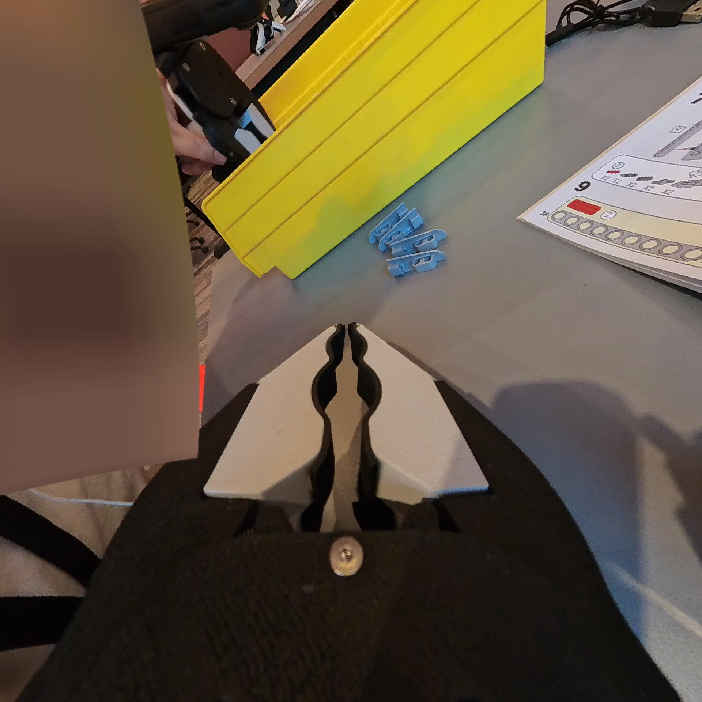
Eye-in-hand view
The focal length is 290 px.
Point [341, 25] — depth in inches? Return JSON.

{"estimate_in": 12.5}

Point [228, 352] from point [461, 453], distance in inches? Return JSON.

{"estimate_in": 10.7}

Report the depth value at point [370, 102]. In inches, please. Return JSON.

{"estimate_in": 8.1}

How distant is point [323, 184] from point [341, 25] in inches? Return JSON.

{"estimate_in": 9.1}

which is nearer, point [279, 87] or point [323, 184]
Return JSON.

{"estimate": "point [323, 184]"}

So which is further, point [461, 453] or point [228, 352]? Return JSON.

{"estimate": "point [228, 352]"}

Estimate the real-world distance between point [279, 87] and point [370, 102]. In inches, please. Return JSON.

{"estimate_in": 8.2}

